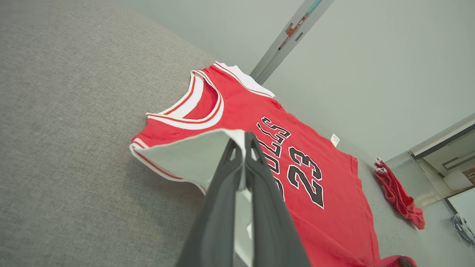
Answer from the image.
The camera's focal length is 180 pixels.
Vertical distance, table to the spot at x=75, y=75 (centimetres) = 0.0
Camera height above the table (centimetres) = 19.3
